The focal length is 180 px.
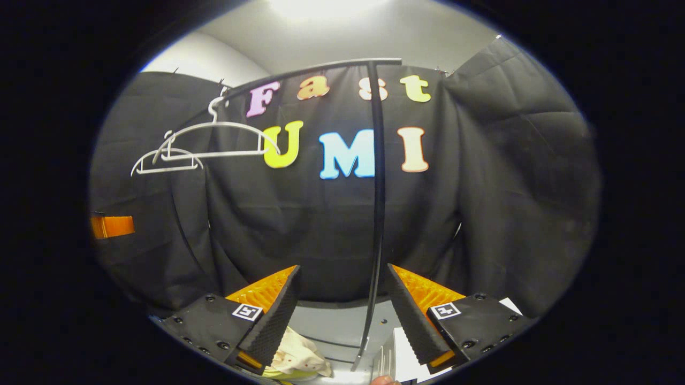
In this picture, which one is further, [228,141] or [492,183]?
[228,141]

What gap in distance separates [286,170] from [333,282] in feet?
3.003

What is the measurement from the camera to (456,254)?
0.913 m

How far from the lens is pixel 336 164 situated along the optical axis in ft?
3.140

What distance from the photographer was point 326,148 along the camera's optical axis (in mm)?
951

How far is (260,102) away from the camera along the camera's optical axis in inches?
37.70

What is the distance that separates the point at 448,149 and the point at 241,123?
1.406 m

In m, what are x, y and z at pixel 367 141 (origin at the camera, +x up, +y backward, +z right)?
(0.357, -0.924, 0.131)

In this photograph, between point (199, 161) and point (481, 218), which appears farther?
point (199, 161)

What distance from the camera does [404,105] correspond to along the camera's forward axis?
2.865 ft

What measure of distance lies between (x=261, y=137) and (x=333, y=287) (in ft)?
4.247

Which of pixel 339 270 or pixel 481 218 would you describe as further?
pixel 339 270

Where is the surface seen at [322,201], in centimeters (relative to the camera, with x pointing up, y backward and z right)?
(-3.1, -99.1, -12.5)

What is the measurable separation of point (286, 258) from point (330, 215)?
0.476m

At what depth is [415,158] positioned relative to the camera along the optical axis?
90.4 centimetres

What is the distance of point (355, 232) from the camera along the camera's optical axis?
100.5cm

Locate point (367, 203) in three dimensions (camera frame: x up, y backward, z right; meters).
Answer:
(-0.044, -0.971, 0.134)

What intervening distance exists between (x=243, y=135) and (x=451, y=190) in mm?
1436

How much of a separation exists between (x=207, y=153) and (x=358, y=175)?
3.702ft

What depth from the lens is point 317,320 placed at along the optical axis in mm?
972

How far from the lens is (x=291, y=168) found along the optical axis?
0.982 meters
